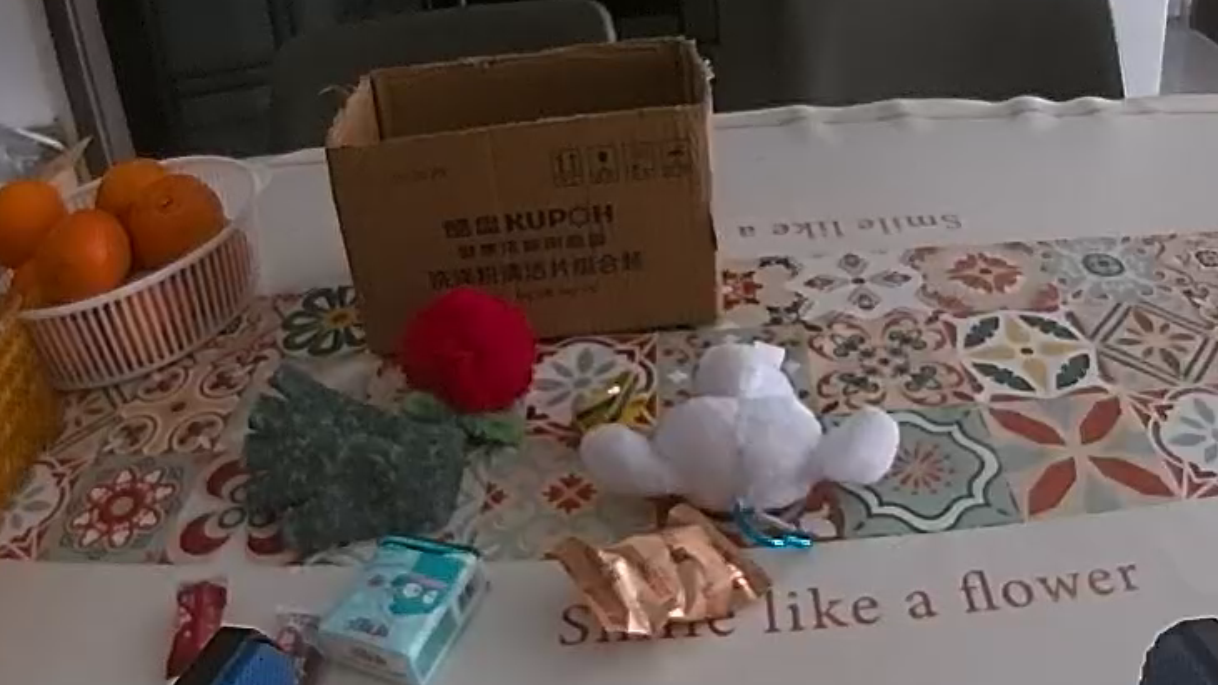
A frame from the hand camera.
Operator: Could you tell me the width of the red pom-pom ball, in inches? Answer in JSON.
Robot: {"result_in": 3}
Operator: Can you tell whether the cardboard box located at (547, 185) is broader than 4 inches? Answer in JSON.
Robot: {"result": true}
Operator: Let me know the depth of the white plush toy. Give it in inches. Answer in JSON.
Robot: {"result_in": 19}
